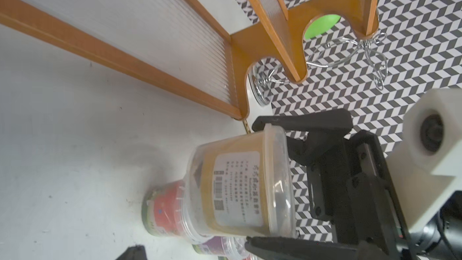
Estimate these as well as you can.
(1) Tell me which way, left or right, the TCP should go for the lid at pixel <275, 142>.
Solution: right
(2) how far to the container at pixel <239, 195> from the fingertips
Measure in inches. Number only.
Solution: 1.7
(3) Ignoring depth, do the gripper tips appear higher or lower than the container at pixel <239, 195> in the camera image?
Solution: lower
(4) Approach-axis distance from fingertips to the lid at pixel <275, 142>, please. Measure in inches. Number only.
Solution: 2.4
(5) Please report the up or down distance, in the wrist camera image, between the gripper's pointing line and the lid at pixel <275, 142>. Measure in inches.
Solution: 0.5 up
